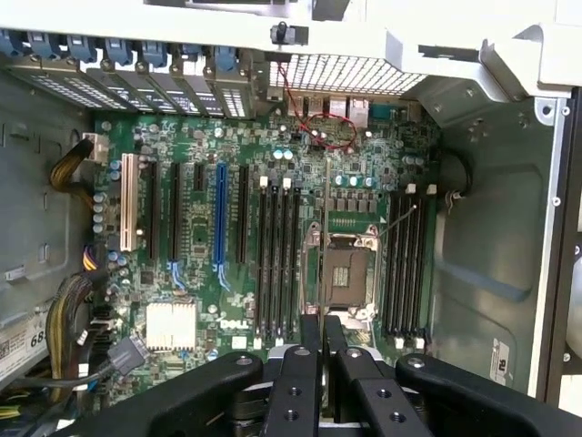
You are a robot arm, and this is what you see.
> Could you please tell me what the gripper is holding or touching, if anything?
The gripper appears to be holding a thin, upright rod or strip between its fingers.
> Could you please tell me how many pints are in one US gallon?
Eight pints
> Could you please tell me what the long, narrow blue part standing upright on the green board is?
An expansion card slot
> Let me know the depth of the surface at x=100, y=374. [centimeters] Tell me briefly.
About 25.1cm.
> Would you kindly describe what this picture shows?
A black robotic gripper reaches into an open computer case with a green circuit board, expansion slots, memory slots and bundled cables inside.
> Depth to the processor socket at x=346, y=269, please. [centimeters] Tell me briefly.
34.8cm or so.
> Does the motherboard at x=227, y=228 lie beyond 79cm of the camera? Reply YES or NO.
NO
